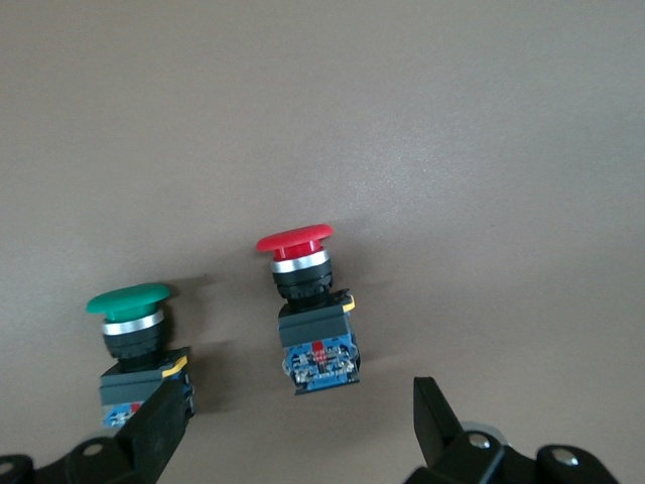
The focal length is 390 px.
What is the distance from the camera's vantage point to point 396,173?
212 millimetres

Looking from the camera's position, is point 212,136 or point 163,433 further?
point 212,136

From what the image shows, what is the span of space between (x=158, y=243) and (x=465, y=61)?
0.194 metres

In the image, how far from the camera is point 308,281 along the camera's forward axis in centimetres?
19.4

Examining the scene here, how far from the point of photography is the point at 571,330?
21.4cm

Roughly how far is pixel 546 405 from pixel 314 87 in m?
0.218

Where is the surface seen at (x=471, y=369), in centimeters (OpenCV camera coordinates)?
(8.2, 7.0, 21.6)

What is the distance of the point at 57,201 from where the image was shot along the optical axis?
21.7cm

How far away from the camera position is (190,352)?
22.1 centimetres

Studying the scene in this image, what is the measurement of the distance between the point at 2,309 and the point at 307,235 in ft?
0.597

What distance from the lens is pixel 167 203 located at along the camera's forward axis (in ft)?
0.707

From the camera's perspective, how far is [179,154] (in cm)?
21.4

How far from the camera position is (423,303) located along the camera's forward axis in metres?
0.215

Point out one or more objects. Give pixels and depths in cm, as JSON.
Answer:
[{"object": "red button", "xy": [307, 303], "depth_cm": 19.8}, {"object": "green button", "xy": [137, 338], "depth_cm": 19.5}]

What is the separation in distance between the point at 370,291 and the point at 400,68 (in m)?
0.122

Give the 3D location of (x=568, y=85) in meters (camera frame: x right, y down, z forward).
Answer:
(0.131, -0.085, 0.207)
